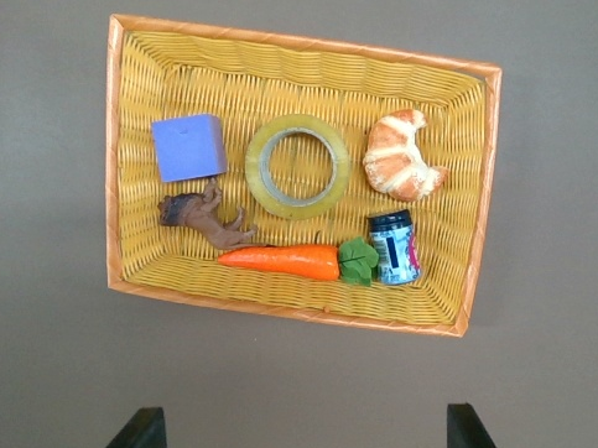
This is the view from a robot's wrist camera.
The yellow basket at pixel [300, 52] relative to the end effector axis, up/down, as seen from the wrist camera in centimeters? Use signs: + is down. -21
In gripper-forward terms, how far away is the tape at pixel [297, 166] from the tips in centimeters? 39
If the end effector should aim straight at the tape at pixel [297, 166], what in-plane move is needed in centimeters? Use signs: + is right and down. (-3, -10)
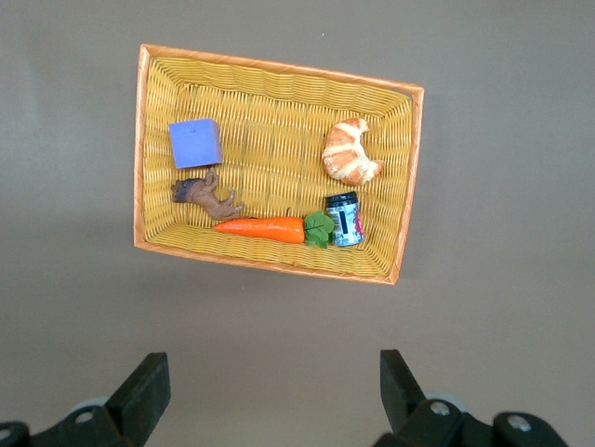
The yellow basket at pixel [279, 70] relative to the end effector axis, up/down, as seen from the wrist camera in centimeters? Positive means down. -23
In gripper-forward terms, how far away is the yellow basket at pixel [279, 70] from the tips in centimeters? 34
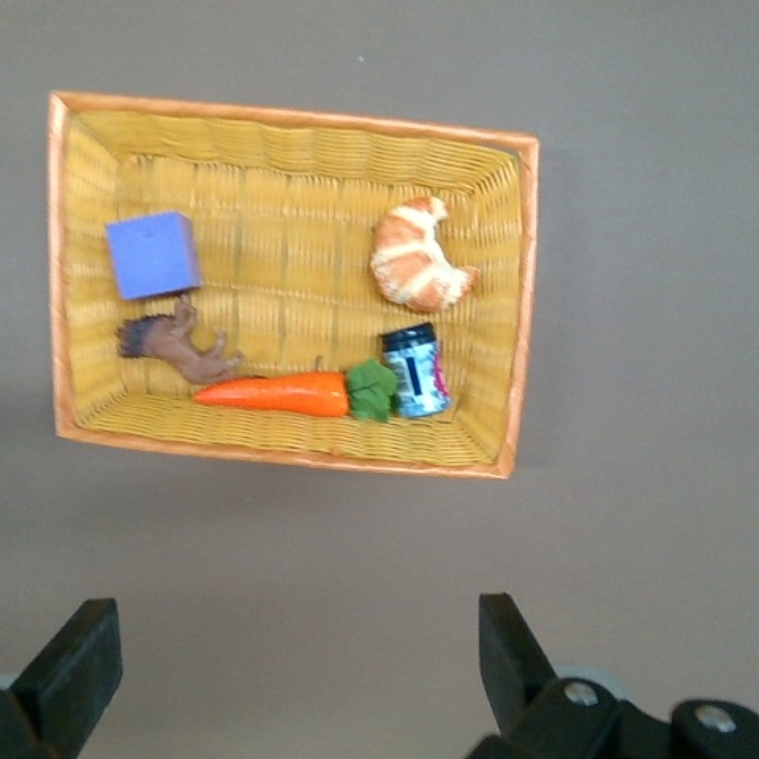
The yellow basket at pixel [291, 114] relative to the end effector axis, up/down, as seen from the wrist camera in centimeters? Positive means down. -23
In gripper-forward terms, how far away is the yellow basket at pixel [291, 114] from the tips in centimeters? 34
